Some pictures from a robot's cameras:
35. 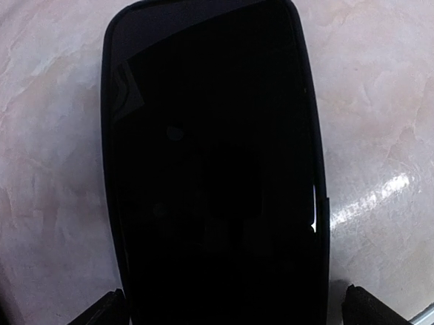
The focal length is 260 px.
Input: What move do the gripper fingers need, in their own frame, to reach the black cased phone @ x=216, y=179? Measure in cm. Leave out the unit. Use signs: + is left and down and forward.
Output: [1, -5, 1]
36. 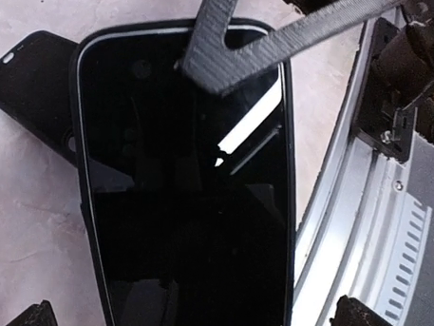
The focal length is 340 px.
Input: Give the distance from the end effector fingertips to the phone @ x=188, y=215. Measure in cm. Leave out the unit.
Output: 4
